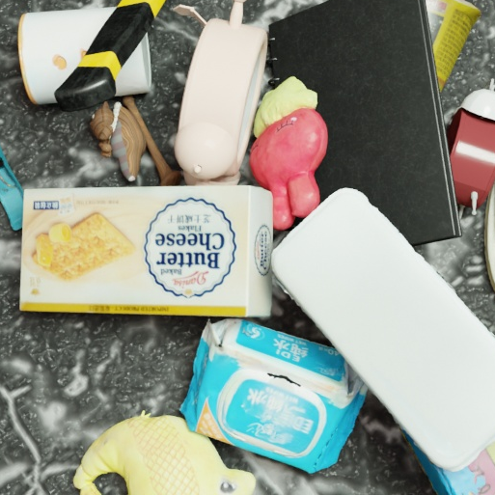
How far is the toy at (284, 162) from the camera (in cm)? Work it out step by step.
Endpoints: (297, 77), (279, 230)
Physical span ≈ 13.2 cm
Span in the image = √((297 - 279)² + (230 - 77)²) = 154 px
Focal length ≈ 890 px
Distance from the camera = focal length · physical span / span in the image = 890 · 13.2 / 154 = 76.3 cm
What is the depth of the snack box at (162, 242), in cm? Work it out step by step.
Endpoints: (22, 247), (273, 247)
Physical span ≈ 20.8 cm
Span in the image = 273 - 22 = 251 px
Distance from the camera = focal length · physical span / span in the image = 890 · 20.8 / 251 = 73.8 cm
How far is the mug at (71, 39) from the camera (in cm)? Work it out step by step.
Endpoints: (18, 55), (150, 55)
Physical span ≈ 11.9 cm
Span in the image = 150 - 18 = 132 px
Distance from the camera = focal length · physical span / span in the image = 890 · 11.9 / 132 = 80.2 cm
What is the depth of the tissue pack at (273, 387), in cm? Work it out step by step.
Endpoints: (193, 361), (356, 419)
Physical span ≈ 14.1 cm
Span in the image = √((356 - 193)² + (419 - 361)²) = 173 px
Distance from the camera = focal length · physical span / span in the image = 890 · 14.1 / 173 = 72.5 cm
